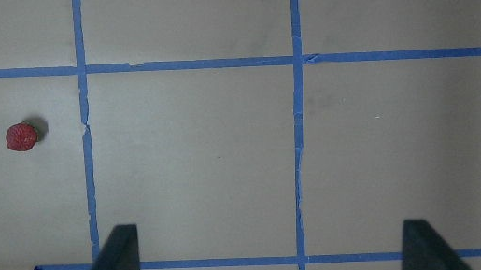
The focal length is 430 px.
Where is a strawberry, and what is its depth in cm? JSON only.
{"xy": [21, 137], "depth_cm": 46.6}
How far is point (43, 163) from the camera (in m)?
0.500
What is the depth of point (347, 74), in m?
0.487
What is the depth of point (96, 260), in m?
0.122
